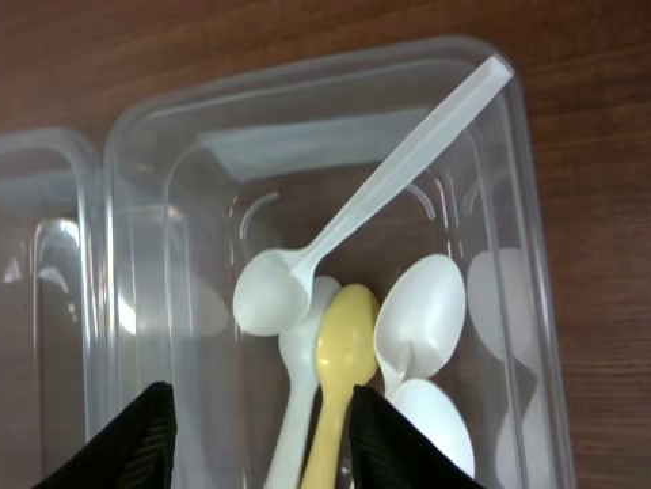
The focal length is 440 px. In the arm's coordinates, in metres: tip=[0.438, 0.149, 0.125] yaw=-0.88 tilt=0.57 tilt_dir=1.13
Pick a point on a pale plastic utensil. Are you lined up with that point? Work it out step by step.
Pale plastic utensil: at (297, 341)
Where the gripper would land: (329, 336)
Error right in the picture ≈ -0.016 m
Error up in the picture ≈ -0.004 m
Picture right, in the arm's axes = (cos(yaw), sin(yaw)) = (cos(-0.88), sin(-0.88)) = (0.637, -0.771)
Picture up, in the arm's axes = (-sin(yaw), cos(yaw)) = (0.771, 0.637)
Move = error right × picture right + error up × picture up = -0.016 × (0.637, -0.771) + (-0.004) × (0.771, 0.637) = (-0.013, 0.010) m
Goal = tip + move = (0.438, 0.149) + (-0.013, 0.010) = (0.425, 0.159) m
Length of the move = √((-0.013)² + 0.010²) = 0.016 m
Lined up (within 0.02 m)? 0.016 < 0.02, so yes
